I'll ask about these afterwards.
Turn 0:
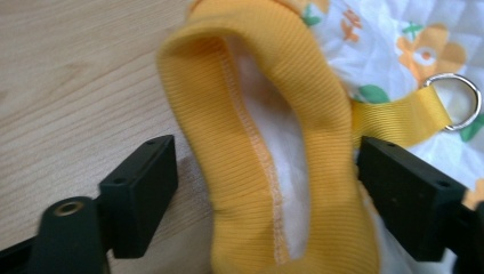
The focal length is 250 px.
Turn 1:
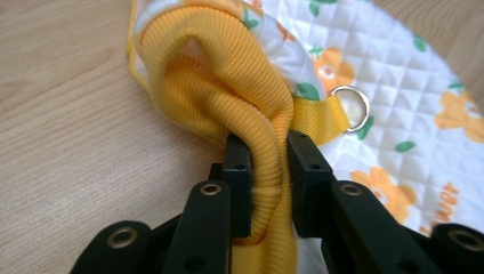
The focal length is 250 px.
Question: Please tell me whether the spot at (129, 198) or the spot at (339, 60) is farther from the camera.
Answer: spot at (339, 60)

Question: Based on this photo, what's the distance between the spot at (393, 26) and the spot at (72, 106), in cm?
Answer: 16.8

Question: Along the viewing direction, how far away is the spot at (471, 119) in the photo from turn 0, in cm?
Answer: 10.0

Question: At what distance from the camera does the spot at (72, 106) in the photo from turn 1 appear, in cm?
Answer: 12.5

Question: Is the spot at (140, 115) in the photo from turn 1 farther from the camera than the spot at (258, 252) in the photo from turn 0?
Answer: Yes.

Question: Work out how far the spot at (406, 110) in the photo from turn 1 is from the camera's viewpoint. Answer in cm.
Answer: 12.0

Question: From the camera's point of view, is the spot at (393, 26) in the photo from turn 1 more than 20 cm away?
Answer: No.

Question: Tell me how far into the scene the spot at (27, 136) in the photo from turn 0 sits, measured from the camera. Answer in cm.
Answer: 10.7

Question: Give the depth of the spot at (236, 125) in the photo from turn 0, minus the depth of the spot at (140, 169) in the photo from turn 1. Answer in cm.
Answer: -3.8

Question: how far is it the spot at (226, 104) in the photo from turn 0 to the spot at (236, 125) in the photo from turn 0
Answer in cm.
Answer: 0.7

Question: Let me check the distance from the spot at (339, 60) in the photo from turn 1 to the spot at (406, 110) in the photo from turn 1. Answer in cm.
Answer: 4.2

